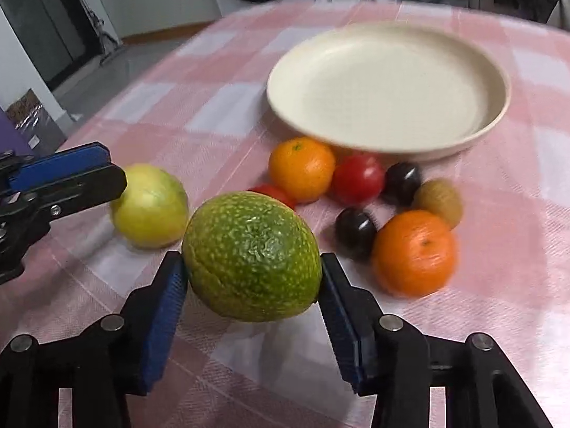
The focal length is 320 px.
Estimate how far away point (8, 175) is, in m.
0.126
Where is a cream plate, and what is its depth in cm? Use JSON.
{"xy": [399, 89], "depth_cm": 21.1}
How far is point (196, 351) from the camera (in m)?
0.131
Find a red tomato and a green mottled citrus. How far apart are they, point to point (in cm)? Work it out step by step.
Red tomato: pixel (359, 177), depth ≈ 14.7 cm
Green mottled citrus: pixel (251, 255), depth ≈ 9.7 cm
Gap in the image plane ≈ 5.7 cm
Depth gap = 14.7 - 9.7 = 5.0 cm
Total distance = √(gap in the image plane² + depth gap²) = √(5.7² + 5.0²) = 7.6 cm
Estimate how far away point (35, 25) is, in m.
1.550
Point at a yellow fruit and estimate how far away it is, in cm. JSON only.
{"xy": [437, 195], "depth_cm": 12.6}
